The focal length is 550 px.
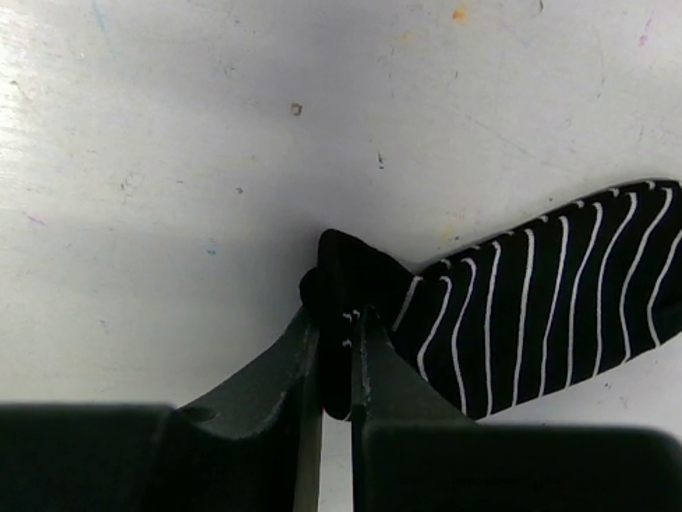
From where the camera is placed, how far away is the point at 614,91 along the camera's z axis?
148 millimetres

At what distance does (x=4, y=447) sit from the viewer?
1.33 inches

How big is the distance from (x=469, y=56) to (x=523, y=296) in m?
0.076

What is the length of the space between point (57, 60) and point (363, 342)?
0.080 metres

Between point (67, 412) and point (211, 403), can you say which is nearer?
point (67, 412)

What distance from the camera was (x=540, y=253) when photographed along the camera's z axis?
0.163m

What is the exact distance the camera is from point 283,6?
11.2cm

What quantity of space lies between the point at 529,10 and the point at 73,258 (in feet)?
0.399

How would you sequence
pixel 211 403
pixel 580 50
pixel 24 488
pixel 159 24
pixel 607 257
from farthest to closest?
pixel 607 257 → pixel 580 50 → pixel 159 24 → pixel 211 403 → pixel 24 488

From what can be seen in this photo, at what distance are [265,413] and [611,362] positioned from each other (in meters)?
0.158

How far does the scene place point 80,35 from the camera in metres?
0.104

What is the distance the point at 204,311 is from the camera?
0.468ft

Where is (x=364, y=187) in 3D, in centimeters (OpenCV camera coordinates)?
(0.6, -1.7, 13.9)

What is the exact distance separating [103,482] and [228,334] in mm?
118

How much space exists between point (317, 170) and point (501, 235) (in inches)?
2.45

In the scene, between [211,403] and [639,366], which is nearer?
[211,403]

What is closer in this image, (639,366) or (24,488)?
(24,488)

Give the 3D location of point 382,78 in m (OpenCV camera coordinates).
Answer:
(0.010, -0.041, 0.126)

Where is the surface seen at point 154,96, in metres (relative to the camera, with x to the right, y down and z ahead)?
(-0.038, -0.033, 0.113)

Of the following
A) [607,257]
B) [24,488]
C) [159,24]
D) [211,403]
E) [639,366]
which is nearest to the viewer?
[24,488]

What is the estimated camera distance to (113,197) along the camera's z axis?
0.121 metres

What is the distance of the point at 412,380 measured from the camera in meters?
0.091

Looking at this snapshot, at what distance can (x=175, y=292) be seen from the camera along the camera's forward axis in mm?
137
